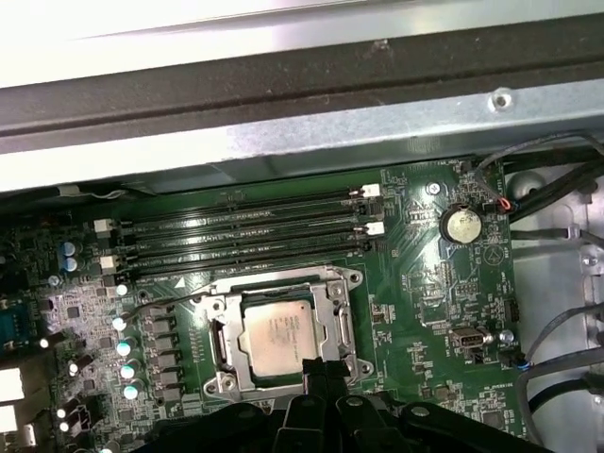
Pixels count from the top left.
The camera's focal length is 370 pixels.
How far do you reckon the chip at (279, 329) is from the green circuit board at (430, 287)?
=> Around 9.4 cm.
